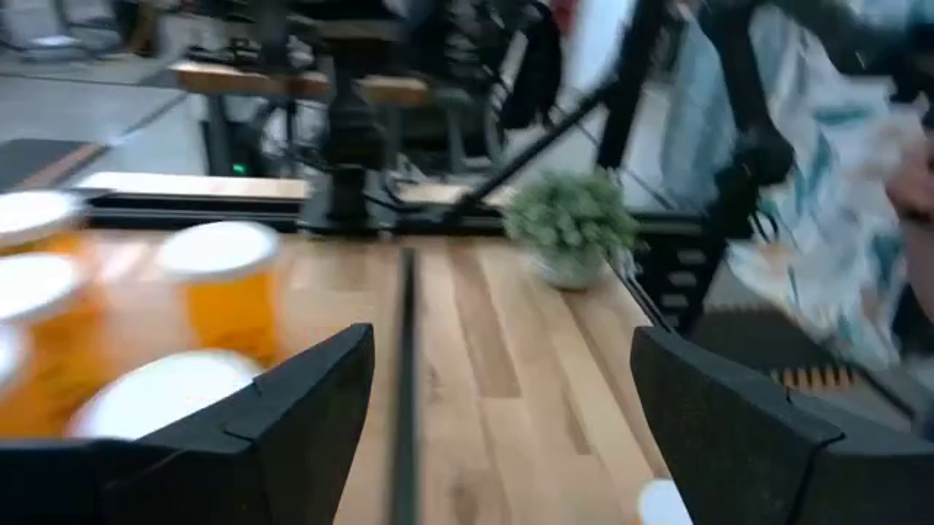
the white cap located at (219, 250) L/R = left
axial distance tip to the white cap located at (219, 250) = 0.102 meters
